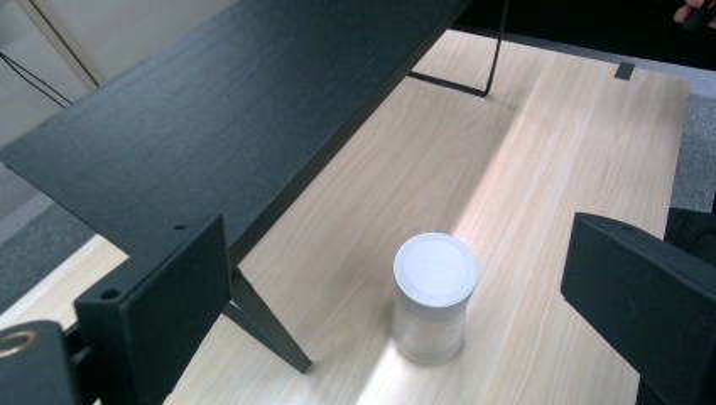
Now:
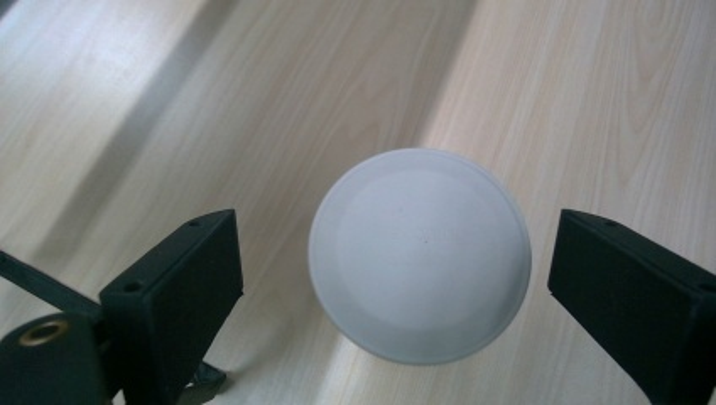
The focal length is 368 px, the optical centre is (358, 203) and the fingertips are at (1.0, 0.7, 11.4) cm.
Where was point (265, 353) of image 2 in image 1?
[337, 353]
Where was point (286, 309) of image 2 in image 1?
[352, 329]
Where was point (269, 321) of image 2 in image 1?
[341, 334]
